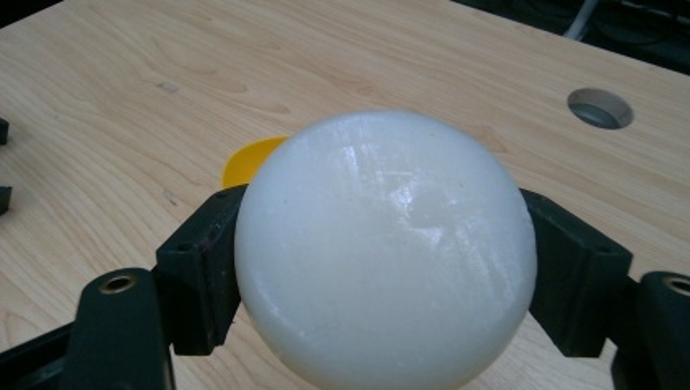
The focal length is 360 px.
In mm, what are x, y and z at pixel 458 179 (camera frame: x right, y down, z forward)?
(23, -3, 73)

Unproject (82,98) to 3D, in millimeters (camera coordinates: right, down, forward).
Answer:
(-234, -86, 313)

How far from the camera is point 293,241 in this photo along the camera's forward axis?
0.228ft

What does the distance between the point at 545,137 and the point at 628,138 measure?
2.48 inches

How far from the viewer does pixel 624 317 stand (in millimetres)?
66

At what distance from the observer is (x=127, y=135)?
0.286 metres

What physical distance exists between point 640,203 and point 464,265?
245mm

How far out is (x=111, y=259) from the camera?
223mm

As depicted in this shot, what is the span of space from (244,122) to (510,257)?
0.848 ft

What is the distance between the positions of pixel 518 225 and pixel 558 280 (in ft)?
0.050

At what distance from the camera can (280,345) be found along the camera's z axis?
67 millimetres

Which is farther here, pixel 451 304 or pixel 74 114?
pixel 74 114

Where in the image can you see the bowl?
[254,161]

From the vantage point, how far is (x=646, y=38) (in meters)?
1.444

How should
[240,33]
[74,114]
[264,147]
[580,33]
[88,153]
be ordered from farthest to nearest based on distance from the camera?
1. [580,33]
2. [240,33]
3. [74,114]
4. [88,153]
5. [264,147]

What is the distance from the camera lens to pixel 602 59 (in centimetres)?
32.6

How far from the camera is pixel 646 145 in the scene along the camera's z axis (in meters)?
0.266

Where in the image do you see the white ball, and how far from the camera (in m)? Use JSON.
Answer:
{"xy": [386, 247], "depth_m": 0.067}

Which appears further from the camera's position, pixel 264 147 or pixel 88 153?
pixel 88 153
